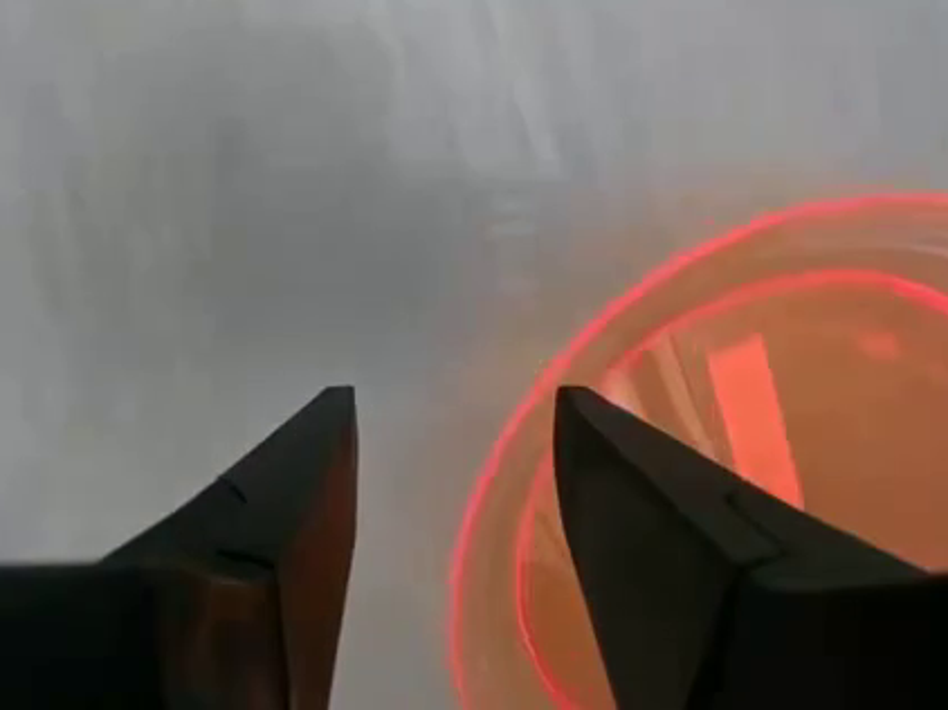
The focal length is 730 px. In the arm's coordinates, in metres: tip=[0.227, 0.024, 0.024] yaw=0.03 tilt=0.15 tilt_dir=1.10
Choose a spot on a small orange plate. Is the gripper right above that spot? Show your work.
Small orange plate: pixel (796, 441)
Going straight down, the gripper lands at: (433, 366)
Error right in the image ≈ 0.077 m
Error up in the image ≈ -0.019 m
Image right, in the arm's axes = (cos(yaw), sin(yaw)) = (cos(0.03), sin(0.03)) = (1.000, 0.030)
Image up, in the arm's axes = (-sin(yaw), cos(yaw)) = (-0.030, 1.000)
Move = error right · image right + error up · image up = 0.077 · (1.000, 0.030) + (-0.019) · (-0.030, 1.000) = (0.078, -0.017) m
New position = tip + move = (0.227, 0.024) + (0.078, -0.017) = (0.305, 0.007) m
Distance to move = √(0.078² + (-0.017)²) = 0.080 m
Lined up (within 0.02 m)? 0.080 ≥ 0.02, so no
